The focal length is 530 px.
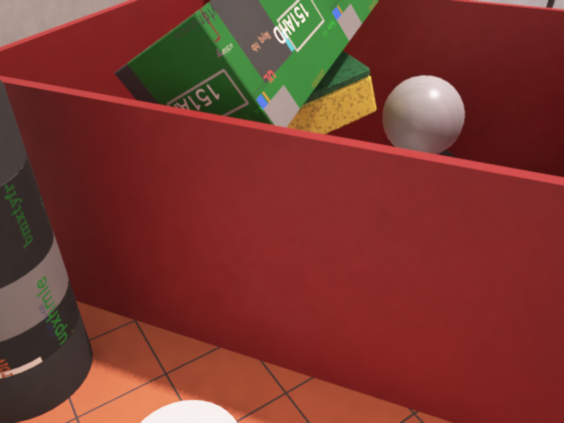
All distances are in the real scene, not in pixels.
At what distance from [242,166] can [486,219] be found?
120 mm

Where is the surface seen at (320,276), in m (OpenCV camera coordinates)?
(0.021, 0.036, 0.286)

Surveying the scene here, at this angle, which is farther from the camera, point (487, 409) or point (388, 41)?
point (388, 41)

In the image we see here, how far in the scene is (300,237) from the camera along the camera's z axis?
27.6cm

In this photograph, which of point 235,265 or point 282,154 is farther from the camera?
point 235,265

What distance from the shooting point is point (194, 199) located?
29.2 cm

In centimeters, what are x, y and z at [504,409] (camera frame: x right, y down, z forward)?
(12.3, 10.9, 28.5)

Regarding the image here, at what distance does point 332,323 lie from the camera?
30.2 centimetres

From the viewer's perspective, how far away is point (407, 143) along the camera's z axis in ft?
1.370

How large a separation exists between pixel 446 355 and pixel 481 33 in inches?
12.14

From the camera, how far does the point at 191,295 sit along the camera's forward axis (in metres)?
0.340

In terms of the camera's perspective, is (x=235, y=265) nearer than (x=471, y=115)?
Yes

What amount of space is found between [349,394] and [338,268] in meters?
0.098

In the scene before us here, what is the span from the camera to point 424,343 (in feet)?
0.927

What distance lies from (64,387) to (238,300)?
0.117 meters

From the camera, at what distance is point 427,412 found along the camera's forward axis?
1.023ft

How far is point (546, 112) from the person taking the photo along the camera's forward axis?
18.55 inches
